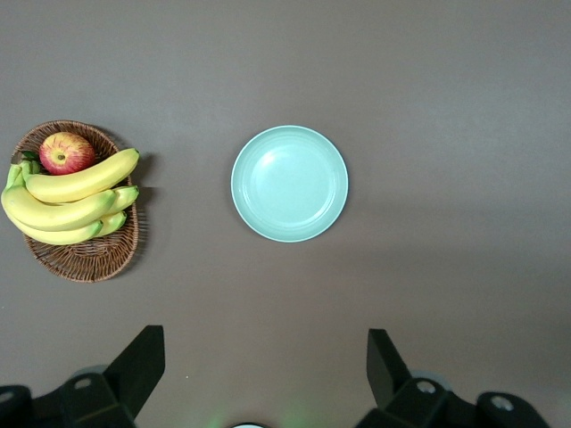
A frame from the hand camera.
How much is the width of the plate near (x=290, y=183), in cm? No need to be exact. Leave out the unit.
20
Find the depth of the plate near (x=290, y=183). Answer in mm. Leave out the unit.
603
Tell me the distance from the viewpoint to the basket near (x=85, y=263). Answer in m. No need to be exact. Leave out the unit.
0.62
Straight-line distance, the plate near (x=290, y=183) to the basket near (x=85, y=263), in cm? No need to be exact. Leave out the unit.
40
